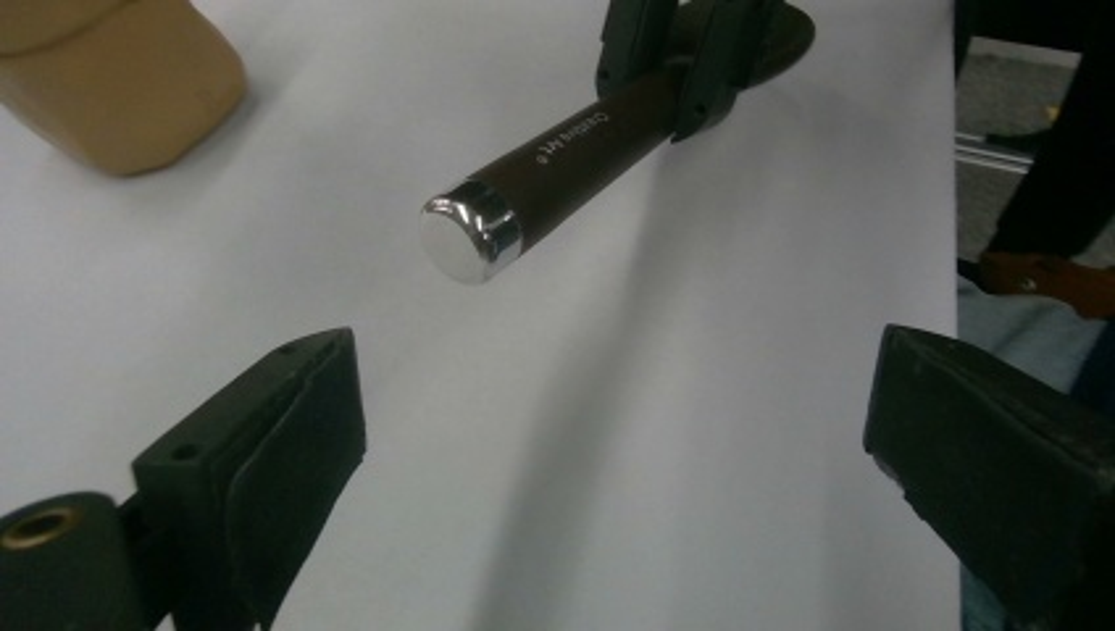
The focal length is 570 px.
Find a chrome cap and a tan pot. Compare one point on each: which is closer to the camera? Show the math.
Chrome cap: pixel (469, 222), depth ~ 10.8 cm
Tan pot: pixel (122, 69), depth ~ 20.3 cm
Comparison: 10.8 < 20.3
Closer: chrome cap
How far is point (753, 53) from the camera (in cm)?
14.5
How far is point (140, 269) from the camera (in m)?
0.211
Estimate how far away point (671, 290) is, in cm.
20.8
